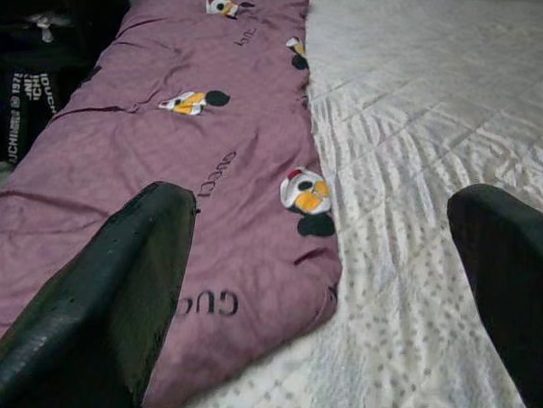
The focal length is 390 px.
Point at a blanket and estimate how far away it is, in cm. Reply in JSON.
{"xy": [193, 102], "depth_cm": 75.5}
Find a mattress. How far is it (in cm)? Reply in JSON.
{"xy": [439, 95], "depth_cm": 84.1}
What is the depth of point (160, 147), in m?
0.65
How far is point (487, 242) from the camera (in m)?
0.09
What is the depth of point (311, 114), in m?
0.77
